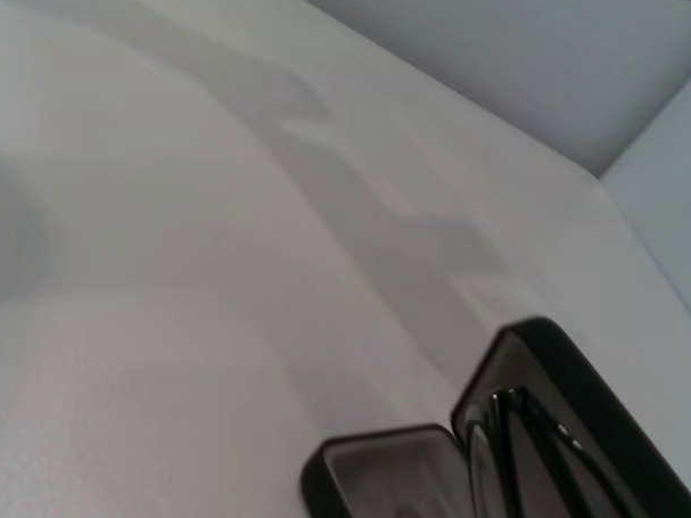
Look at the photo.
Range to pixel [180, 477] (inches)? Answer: The depth is 8.3 in.
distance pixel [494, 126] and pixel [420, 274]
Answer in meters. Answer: About 0.322 m.
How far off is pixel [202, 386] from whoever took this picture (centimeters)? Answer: 23.9 cm, roughly.
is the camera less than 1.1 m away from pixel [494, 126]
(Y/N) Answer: Y
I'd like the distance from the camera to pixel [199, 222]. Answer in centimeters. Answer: That's 30.2 cm.
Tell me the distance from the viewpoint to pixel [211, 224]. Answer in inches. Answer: Estimated at 12.0 in.
